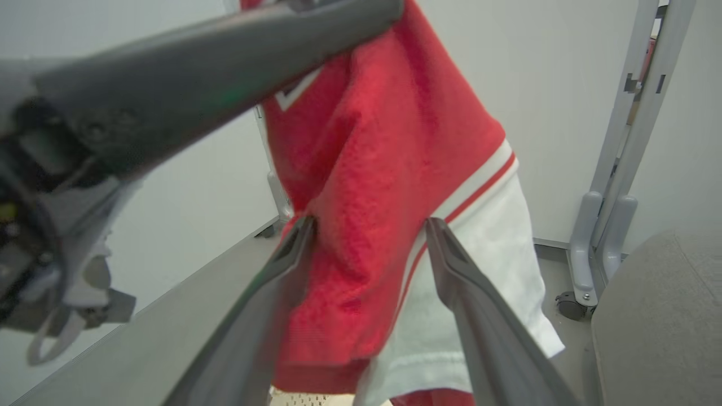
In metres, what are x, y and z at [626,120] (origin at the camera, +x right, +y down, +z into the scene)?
(0.558, -0.171, 0.553)

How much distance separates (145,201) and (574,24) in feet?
3.300

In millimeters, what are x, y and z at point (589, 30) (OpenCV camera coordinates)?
(451, -338, 518)

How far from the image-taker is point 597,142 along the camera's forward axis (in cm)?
59.3

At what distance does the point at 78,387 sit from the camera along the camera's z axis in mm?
579

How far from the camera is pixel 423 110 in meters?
0.094

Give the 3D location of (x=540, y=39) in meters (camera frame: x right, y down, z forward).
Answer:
(0.377, -0.340, 0.560)

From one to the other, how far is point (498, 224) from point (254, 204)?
905mm

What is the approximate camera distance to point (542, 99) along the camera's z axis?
23.83 inches

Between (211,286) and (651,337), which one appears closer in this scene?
(651,337)

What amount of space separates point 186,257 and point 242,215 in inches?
8.07

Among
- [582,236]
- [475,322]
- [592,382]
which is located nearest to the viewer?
[475,322]

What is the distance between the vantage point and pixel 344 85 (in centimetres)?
8.5

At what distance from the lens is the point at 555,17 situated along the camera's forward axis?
0.532 m

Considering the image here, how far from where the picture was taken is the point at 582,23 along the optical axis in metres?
0.518

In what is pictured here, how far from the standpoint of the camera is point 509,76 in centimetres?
61.5

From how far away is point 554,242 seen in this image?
2.400 feet

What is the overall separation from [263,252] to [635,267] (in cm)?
94.6

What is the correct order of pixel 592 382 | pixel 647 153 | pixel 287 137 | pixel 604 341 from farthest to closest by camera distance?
pixel 647 153
pixel 592 382
pixel 604 341
pixel 287 137

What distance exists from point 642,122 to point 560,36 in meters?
0.244

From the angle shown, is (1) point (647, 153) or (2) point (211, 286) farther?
(2) point (211, 286)

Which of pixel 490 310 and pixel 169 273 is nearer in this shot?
pixel 490 310

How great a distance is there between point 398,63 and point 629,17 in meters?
0.702
